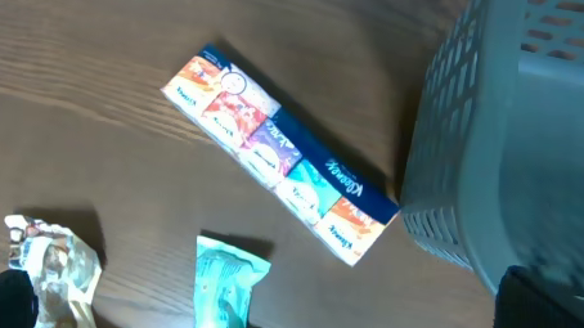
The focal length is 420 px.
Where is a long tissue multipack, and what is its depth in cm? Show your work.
Pixel: (327, 196)
Edge pixels: (182, 69), (376, 238)
Apparent size = √((376 − 182)² + (238 − 69)²) = 257 px
True size ≈ 26.4 cm
Distance from the camera = focal length × true size ÷ apparent size = 420 × 26.4 ÷ 257 = 43.1 cm
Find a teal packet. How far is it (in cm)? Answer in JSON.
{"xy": [230, 269], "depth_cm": 42.4}
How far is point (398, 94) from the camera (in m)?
0.489
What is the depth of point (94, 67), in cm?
52.7
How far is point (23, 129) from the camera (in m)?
0.517
